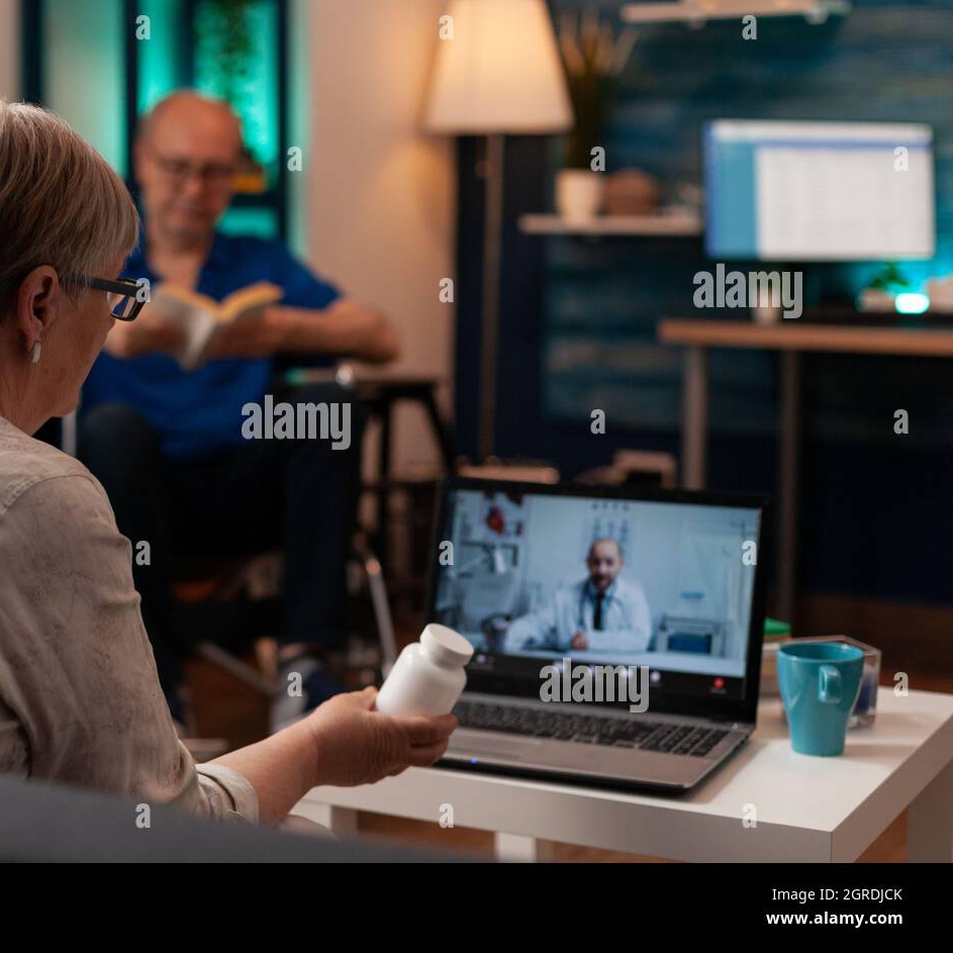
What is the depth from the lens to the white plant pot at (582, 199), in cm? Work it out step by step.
Edge pixels: (579, 169), (579, 223)
Physical span across the view ≈ 15.5 cm
Span in pixels = 223 − 169 = 54 px
Focal length ≈ 1590 px
Depth = focal length × physical span ÷ span in pixels = 1590 × 15.5 ÷ 54 = 456.4 cm
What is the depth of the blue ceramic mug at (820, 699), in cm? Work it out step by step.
Edge pixels: (820, 641), (820, 757)
Physical span across the view ≈ 11.6 cm
Span in pixels = 757 − 641 = 116 px
Depth = focal length × physical span ÷ span in pixels = 1590 × 11.6 ÷ 116 = 159.0 cm
